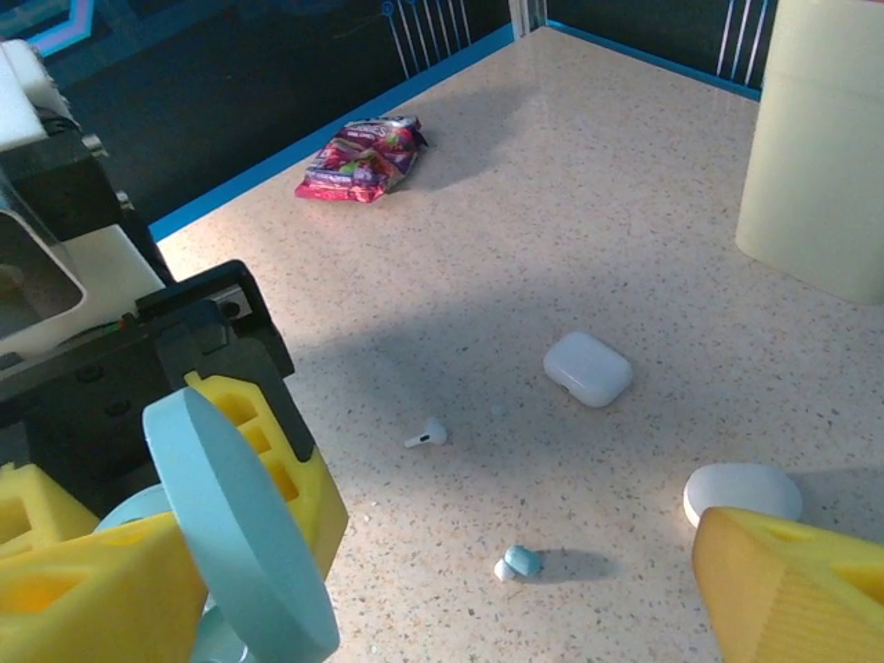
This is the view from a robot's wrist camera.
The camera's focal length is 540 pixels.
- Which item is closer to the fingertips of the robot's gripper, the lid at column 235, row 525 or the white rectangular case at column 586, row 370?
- The lid
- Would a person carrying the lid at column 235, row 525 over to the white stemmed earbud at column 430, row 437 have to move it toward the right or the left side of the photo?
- Right
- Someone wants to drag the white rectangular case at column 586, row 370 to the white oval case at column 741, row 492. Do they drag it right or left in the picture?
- Right
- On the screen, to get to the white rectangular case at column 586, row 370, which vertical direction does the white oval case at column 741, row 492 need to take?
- Up
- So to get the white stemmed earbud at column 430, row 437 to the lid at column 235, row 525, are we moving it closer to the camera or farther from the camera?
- Closer
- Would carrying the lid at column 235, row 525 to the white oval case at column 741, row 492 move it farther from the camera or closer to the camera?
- Farther
